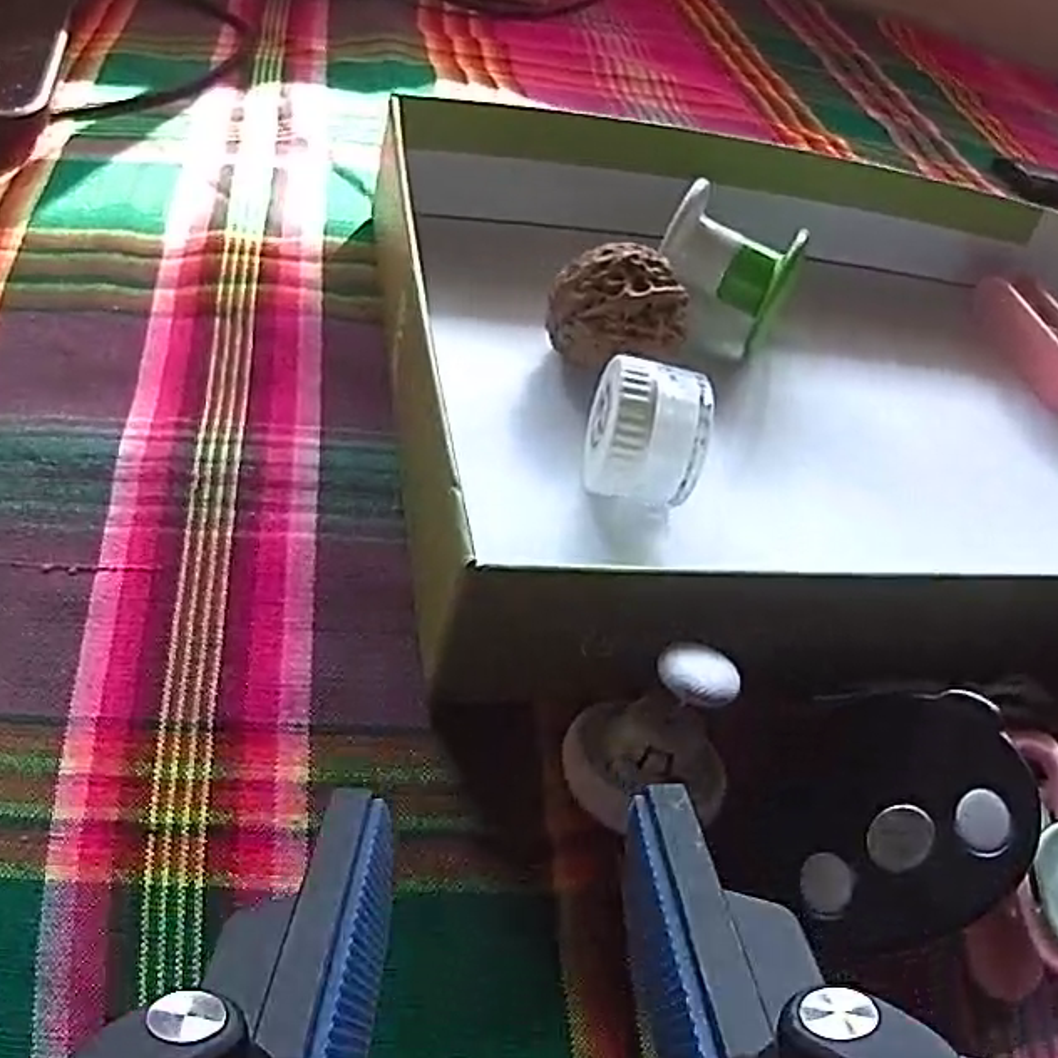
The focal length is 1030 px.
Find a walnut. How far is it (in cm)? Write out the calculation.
Location: (620, 297)
Edge pixels: (546, 314), (686, 291)
Span in pixels = √((686 - 546)² + (314 - 291)²) = 142 px
Real span ≈ 3.1 cm
Depth = focal length · real span / span in pixels = 1030 · 3.1 / 142 = 22.5 cm
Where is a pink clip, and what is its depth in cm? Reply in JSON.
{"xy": [1038, 335], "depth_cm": 26.3}
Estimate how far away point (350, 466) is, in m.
0.20
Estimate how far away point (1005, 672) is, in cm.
19.0
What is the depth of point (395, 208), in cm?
20.5
